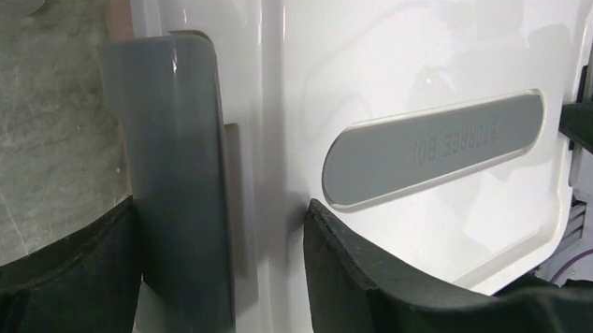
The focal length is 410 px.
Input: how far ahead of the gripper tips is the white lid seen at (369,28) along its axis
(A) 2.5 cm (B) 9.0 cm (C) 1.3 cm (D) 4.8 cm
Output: D
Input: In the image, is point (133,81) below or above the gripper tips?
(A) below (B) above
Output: B
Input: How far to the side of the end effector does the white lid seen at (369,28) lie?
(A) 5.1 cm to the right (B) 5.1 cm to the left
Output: A
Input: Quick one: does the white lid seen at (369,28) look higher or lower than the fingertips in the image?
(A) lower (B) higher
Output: B
